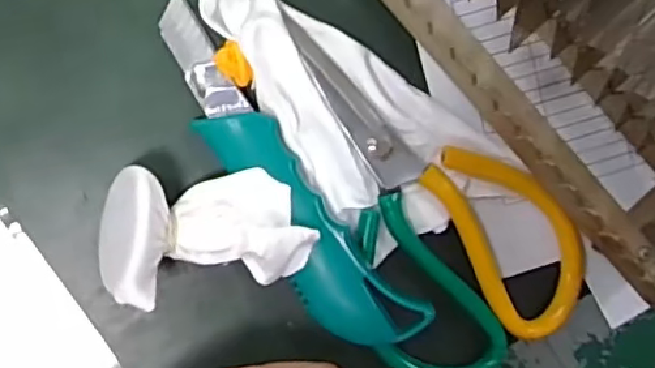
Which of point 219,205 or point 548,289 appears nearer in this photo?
point 219,205

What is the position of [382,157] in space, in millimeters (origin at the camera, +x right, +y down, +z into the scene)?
(25, -12, 332)

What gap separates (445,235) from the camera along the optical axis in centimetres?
34.3

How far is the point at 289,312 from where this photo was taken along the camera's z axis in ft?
1.127

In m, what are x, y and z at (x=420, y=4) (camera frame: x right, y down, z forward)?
(0.040, -0.077, 0.315)

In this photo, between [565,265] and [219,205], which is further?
[565,265]

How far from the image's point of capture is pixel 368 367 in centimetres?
34.9

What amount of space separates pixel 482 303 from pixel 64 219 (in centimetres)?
19.8

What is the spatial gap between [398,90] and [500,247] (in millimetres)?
91

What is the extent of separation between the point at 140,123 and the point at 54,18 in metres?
0.059

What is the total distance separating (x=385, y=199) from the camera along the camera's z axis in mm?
336

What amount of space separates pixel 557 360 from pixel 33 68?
101.7 centimetres

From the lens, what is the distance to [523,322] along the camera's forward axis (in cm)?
34.5

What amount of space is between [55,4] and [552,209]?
0.803 ft

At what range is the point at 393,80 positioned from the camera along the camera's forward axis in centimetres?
33.3

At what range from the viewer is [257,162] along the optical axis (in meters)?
0.320

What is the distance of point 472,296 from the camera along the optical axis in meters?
0.346

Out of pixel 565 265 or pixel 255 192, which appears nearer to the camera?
pixel 255 192

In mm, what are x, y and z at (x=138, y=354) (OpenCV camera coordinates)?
(-88, 80, 335)

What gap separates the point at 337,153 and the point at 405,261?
0.199 feet

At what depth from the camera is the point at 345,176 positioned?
33.4 centimetres
